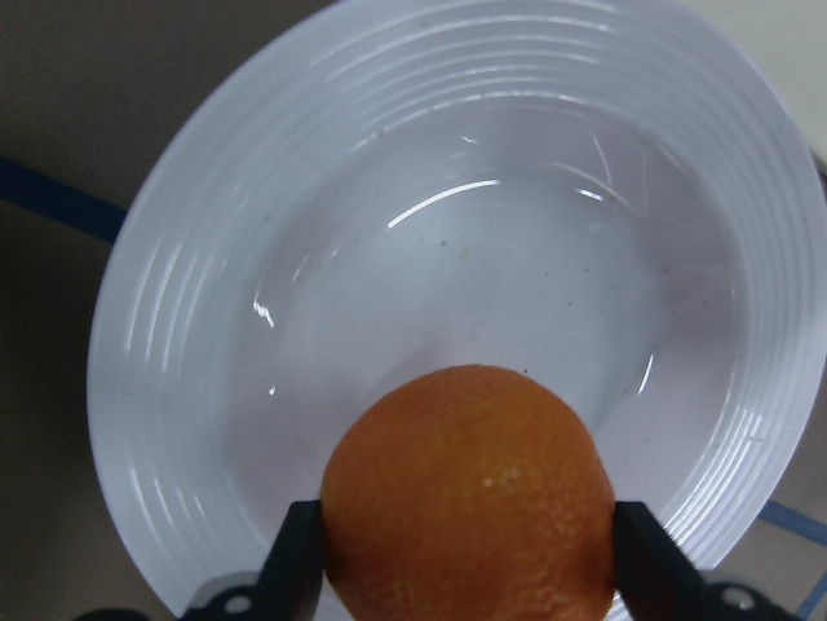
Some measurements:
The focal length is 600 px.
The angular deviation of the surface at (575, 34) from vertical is 74°.
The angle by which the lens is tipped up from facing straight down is 23°.
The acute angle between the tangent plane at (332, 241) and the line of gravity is 60°.
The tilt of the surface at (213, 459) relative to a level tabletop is 21°.
